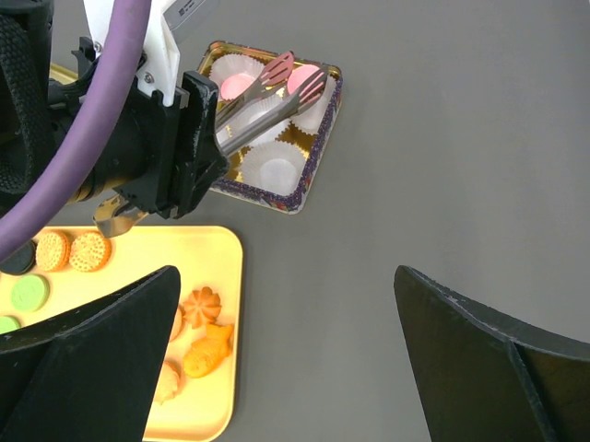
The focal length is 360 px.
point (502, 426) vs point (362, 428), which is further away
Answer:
point (362, 428)
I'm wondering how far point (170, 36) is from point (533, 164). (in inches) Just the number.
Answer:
15.8
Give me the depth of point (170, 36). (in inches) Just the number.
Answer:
7.2
